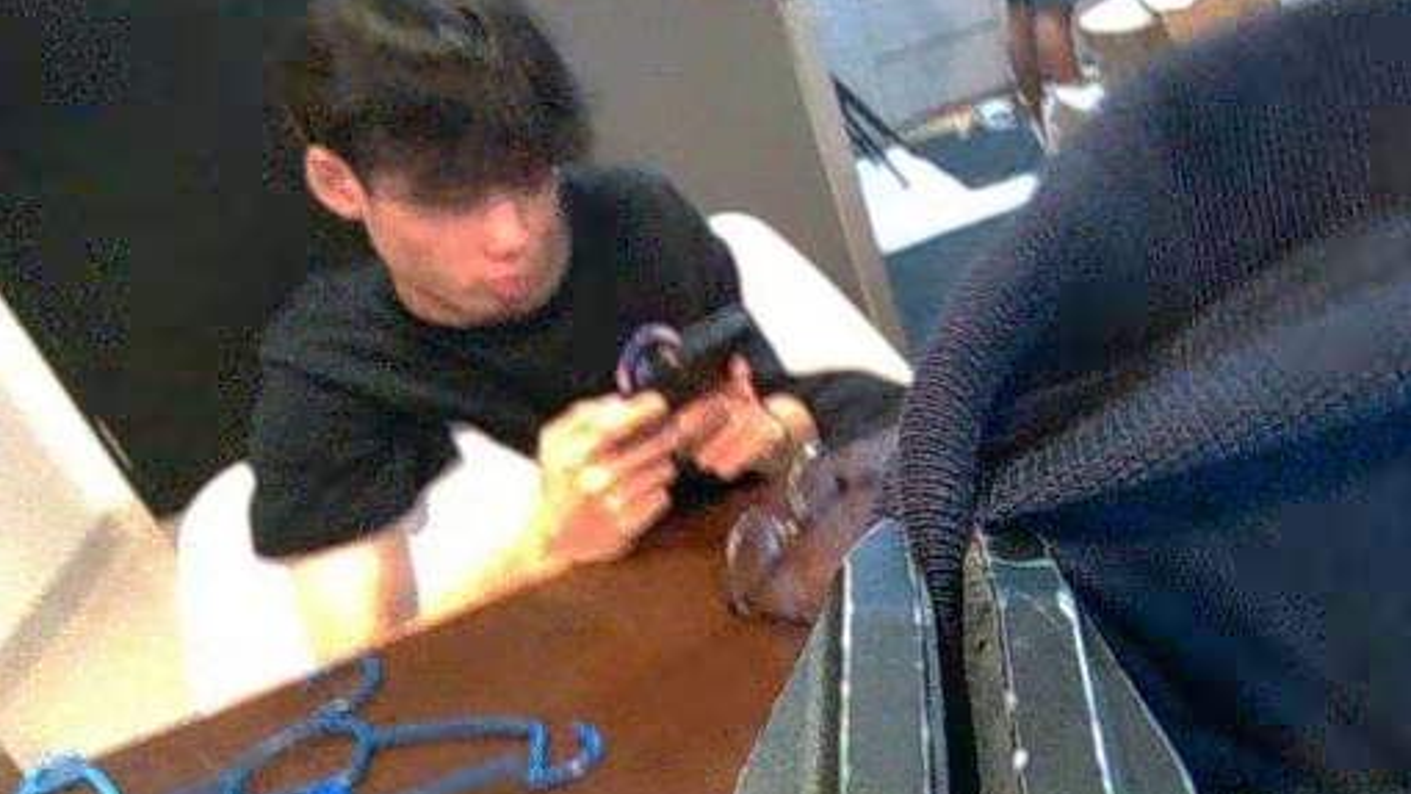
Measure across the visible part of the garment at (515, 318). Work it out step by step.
Real size ≈ 39.0 cm
Edges: (249, 454), (705, 222)
Size in the image = √((705 − 249)² + (454 − 222)²) = 512 px
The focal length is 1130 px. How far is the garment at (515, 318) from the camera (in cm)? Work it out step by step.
Distance from the camera = focal length × real size ÷ size in the image = 1130 × 39.0 ÷ 512 = 86.1 cm
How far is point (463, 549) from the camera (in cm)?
85.2
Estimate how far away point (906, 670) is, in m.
0.079
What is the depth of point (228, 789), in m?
0.604
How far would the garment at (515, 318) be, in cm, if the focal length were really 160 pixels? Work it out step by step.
Distance from the camera = focal length × real size ÷ size in the image = 160 × 39.0 ÷ 512 = 12.2 cm
